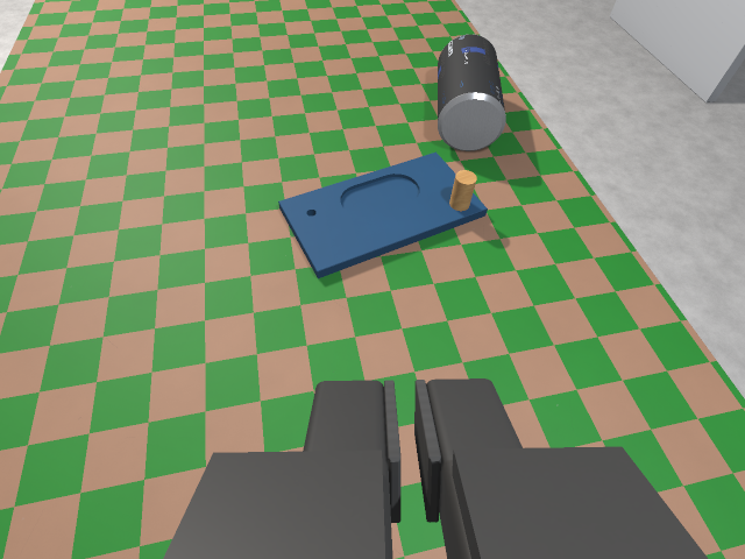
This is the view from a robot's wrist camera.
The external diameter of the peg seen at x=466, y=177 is 1.8 centimeters.
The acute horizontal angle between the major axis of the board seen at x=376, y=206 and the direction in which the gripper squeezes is 26°.
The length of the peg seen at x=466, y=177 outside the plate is 3.1 centimeters.
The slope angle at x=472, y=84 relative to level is 9°.
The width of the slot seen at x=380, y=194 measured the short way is 4.2 centimeters.
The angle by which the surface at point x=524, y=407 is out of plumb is 90°.
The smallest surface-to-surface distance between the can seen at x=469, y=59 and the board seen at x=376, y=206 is 1.7 centimeters.
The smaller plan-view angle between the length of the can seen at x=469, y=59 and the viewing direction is 2°.
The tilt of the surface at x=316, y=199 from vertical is 90°.
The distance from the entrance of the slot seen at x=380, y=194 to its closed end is 0.4 centimeters.
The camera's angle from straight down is 37°.
